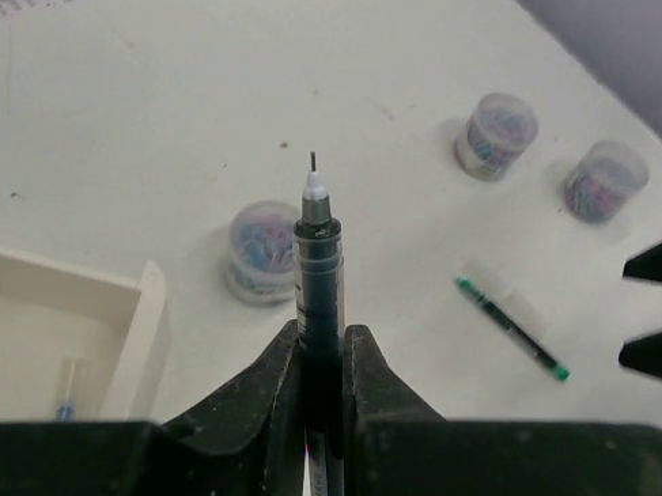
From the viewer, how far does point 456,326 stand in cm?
41.8

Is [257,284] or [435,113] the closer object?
[257,284]

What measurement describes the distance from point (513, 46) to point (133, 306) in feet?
1.672

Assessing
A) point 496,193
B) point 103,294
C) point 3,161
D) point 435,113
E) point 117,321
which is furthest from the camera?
point 435,113

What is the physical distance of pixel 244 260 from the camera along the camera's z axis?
35.2 centimetres

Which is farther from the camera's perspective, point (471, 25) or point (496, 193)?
point (471, 25)

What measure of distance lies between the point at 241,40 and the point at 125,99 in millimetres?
129

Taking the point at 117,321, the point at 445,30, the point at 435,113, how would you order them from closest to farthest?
the point at 117,321
the point at 435,113
the point at 445,30

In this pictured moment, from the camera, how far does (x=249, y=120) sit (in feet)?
1.541

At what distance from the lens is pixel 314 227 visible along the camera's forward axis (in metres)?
0.098

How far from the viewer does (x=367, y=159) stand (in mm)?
479

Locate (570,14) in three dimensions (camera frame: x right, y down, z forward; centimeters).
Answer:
(29.6, -28.9, 66.1)

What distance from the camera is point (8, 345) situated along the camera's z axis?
1.092 ft

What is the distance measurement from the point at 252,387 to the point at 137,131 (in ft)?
1.278

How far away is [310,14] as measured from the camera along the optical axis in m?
0.555

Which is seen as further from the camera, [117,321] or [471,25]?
[471,25]

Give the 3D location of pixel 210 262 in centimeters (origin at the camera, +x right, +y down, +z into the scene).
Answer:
(-8.9, 1.1, 39.7)

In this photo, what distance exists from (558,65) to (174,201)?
46.4cm

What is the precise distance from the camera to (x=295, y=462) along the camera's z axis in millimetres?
108

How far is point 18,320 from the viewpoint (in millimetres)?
341

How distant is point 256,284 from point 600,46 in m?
0.550

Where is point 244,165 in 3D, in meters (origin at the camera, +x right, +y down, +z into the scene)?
(-0.071, -0.068, 0.446)

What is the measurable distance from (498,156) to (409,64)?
150 millimetres
